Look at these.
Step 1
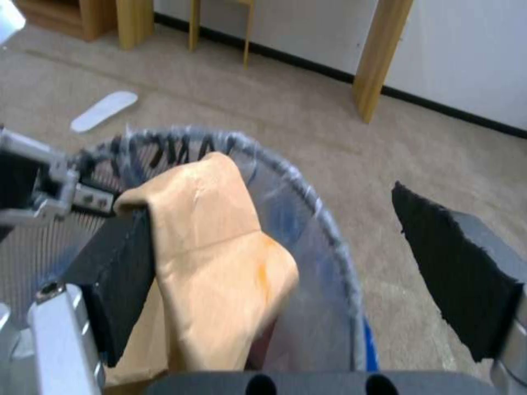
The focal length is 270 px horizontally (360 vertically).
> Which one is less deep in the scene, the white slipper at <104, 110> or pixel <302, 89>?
The white slipper at <104, 110>.
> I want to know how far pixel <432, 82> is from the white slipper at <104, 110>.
6.2 feet.
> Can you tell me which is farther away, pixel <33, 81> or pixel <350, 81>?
Pixel <350, 81>.
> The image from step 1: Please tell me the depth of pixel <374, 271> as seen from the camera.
2.6 feet.
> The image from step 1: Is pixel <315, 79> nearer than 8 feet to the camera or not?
Yes.
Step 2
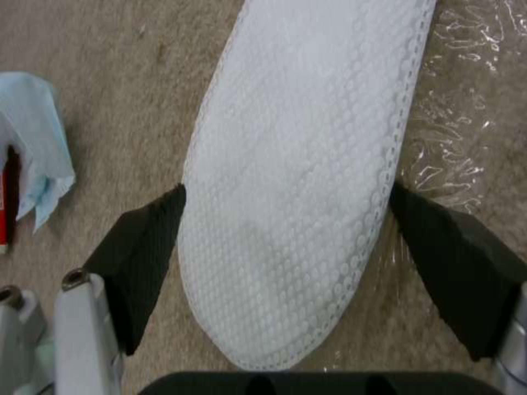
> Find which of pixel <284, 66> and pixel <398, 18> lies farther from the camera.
Pixel <284, 66>.
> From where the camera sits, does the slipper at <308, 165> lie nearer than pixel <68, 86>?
Yes.
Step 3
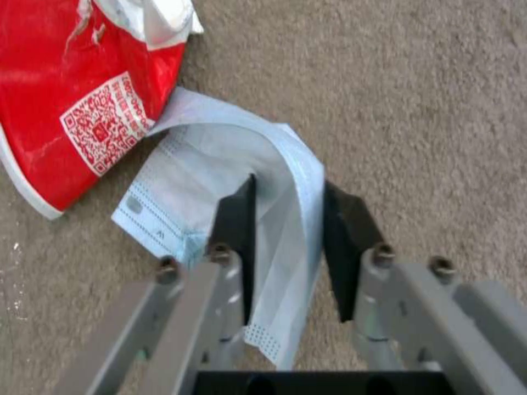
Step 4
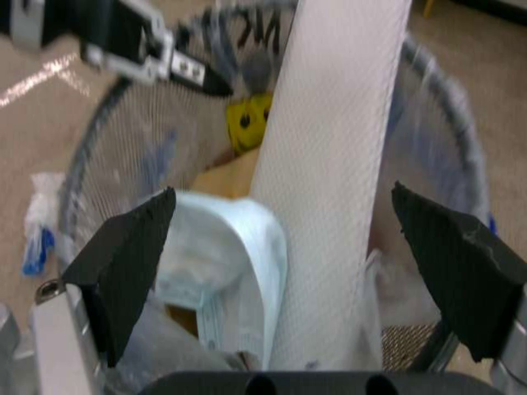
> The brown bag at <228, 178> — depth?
0.9 feet.
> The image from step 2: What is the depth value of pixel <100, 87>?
0.7 feet.
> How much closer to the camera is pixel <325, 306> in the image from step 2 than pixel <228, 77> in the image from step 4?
0.5 feet.
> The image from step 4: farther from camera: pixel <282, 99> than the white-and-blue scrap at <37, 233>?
No.
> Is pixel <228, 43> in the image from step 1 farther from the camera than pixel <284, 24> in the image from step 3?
Yes.
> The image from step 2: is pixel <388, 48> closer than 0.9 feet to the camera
Yes.
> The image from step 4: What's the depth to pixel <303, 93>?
0.7 feet.
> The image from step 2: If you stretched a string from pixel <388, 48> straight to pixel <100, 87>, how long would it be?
0.7 feet.
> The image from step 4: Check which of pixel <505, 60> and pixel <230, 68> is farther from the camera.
Pixel <505, 60>.
